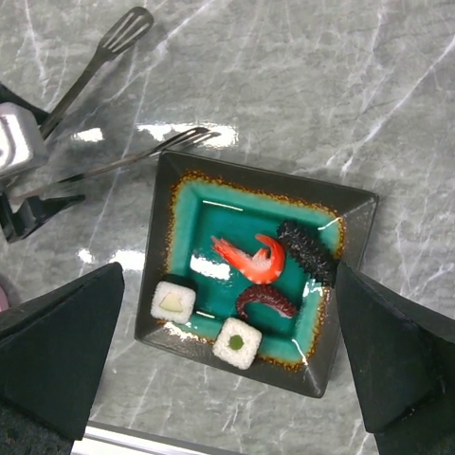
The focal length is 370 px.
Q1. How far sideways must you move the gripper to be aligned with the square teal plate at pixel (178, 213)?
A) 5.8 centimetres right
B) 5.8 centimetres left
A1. B

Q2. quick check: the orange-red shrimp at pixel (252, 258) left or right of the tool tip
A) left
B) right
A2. B

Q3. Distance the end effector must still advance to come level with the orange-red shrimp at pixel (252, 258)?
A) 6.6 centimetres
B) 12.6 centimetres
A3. B

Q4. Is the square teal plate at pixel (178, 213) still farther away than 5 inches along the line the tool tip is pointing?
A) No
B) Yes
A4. B

